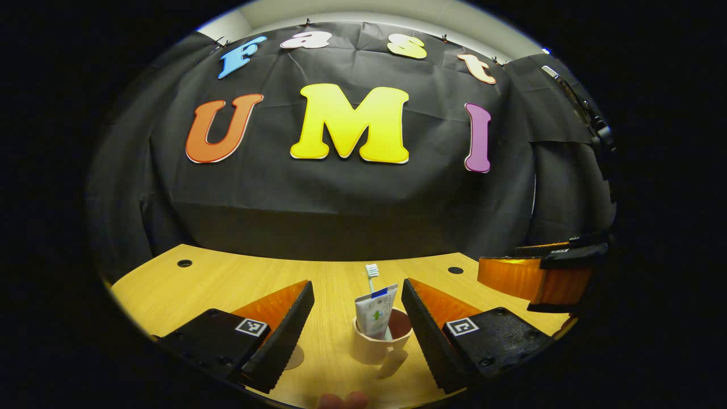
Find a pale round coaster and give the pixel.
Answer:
[296,358]

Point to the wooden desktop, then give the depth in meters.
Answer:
(226, 284), 0.298 meters

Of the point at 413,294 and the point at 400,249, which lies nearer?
the point at 413,294

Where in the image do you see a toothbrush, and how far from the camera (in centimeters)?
(372, 271), 24.0 centimeters

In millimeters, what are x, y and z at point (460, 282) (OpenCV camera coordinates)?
(284, 238, 442)

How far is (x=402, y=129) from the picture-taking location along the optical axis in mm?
503

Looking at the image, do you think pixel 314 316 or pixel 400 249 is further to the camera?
pixel 400 249

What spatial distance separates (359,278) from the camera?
438 mm

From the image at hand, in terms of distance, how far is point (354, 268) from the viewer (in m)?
0.495

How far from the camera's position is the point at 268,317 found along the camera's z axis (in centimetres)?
7.7

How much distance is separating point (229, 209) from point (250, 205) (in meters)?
0.076

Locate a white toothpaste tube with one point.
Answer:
(375,314)

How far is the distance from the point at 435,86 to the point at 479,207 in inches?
22.04

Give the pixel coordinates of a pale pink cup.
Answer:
[372, 347]

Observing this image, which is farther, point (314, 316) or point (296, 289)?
point (314, 316)

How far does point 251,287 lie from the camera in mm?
320

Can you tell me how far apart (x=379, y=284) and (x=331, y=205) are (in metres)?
0.272

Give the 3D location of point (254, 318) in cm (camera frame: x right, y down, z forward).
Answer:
(-6.3, 7.0, 7.2)

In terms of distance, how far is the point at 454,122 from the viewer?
51.5 cm

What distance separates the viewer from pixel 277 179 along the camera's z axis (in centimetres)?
45.8

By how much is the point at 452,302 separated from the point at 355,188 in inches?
17.66

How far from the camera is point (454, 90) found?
0.497 m
